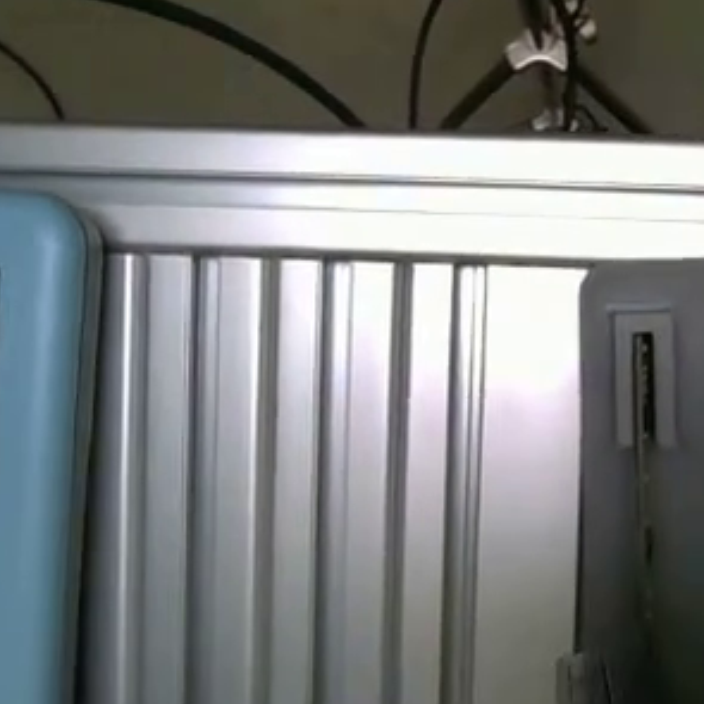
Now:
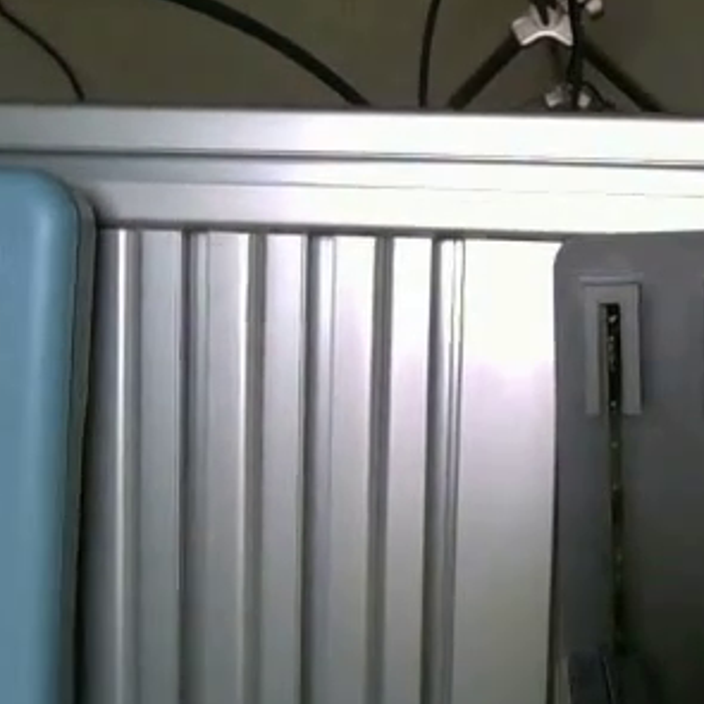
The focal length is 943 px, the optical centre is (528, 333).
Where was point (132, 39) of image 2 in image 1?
[115, 59]
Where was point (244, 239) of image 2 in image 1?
[256, 265]
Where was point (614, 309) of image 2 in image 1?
[647, 337]
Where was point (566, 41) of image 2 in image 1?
[560, 66]
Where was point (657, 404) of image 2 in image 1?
[687, 435]
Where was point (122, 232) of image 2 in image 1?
[129, 257]
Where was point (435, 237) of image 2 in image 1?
[456, 263]
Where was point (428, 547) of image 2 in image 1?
[447, 584]
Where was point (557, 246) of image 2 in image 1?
[583, 273]
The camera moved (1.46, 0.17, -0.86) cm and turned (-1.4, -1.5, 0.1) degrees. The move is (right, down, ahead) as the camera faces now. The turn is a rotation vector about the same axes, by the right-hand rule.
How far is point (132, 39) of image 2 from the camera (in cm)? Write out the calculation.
Same point in image 1: (115, 59)
Lens distortion: small
With the camera's turn undone = (115, 59) rotated by (1.4, 1.5, -0.1) degrees = (141, 38)
Disparity in x = 141 − 132 = 9 px, too small to triangulate
Depth by eye ≈ 116.1 cm
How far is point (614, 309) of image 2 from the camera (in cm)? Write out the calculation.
Same point in image 1: (647, 337)
Lens distortion: small
With the camera's turn undone = (647, 337) rotated by (1.4, 1.5, -0.1) degrees = (672, 314)
Disparity in x = 672 − 614 = 58 px
Pixels from centre = 672 − 528 = 144 px
Depth = (focal length × move right − pixels from centre × move ahead) ÷ disparity = (943 × 1.46 − 144 × (-0.86)) ÷ 58 = (1376.78 − (-123.84)) ÷ 58 = 1500.62 ÷ 58 = 25.9 cm
